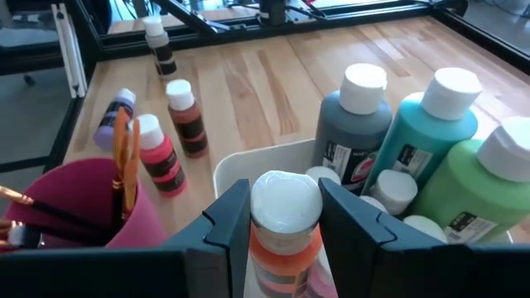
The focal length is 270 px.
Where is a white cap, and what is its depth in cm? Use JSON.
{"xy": [453, 90], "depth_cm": 15.7}
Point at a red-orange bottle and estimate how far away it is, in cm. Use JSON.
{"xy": [183, 108], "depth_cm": 28.7}
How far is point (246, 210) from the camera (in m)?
0.09
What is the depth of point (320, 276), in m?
0.16
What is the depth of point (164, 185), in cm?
29.0
